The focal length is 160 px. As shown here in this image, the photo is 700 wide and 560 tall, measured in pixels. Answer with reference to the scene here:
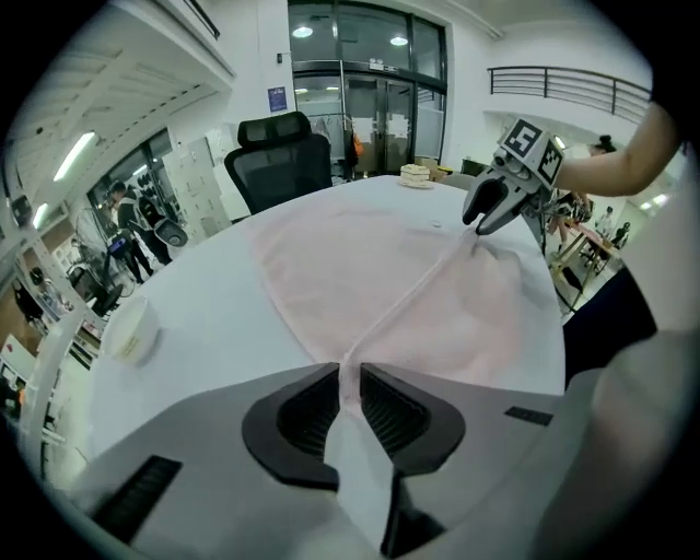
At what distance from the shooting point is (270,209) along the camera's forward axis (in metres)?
0.433

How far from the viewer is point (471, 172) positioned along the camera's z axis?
2902mm

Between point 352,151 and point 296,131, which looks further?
point 352,151

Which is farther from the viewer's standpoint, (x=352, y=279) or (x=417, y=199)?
(x=417, y=199)

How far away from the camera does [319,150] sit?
28.10 inches

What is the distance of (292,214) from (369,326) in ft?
1.135

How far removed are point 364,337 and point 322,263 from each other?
0.128 m

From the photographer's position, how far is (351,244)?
267mm

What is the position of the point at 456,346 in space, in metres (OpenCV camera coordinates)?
(0.105, 0.065, 0.138)

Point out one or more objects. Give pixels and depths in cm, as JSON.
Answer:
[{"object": "black chair", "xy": [278, 164], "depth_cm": 66.8}]

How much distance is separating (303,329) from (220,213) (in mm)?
3565

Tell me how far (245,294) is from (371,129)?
4.173m

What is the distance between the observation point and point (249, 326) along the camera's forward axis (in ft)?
0.540

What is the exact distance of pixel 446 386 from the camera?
6.5 cm

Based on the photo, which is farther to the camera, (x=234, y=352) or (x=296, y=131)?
(x=296, y=131)

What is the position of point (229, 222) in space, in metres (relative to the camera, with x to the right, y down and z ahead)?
(-2.301, -1.097, 2.644)

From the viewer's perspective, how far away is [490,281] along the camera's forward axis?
19.3cm

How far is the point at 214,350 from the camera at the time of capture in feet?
0.464
